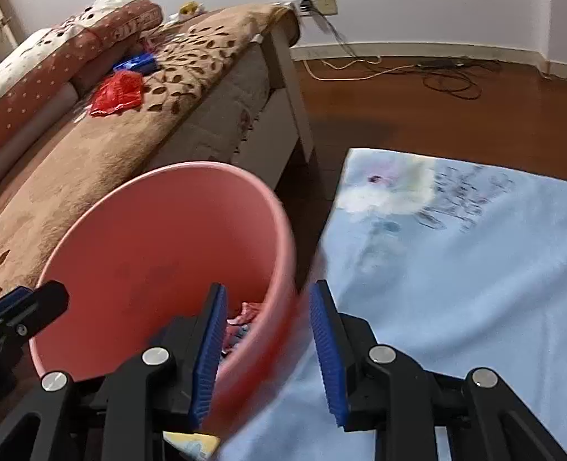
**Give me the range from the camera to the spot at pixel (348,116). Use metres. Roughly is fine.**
1.23 metres.

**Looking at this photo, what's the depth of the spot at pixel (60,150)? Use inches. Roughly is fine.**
17 inches.

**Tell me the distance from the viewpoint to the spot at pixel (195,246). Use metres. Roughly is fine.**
0.36 metres.

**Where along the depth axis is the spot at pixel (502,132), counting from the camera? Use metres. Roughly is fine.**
0.98 metres.

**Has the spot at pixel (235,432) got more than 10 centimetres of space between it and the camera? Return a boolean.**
True

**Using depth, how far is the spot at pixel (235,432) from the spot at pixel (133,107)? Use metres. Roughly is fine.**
0.48 metres.

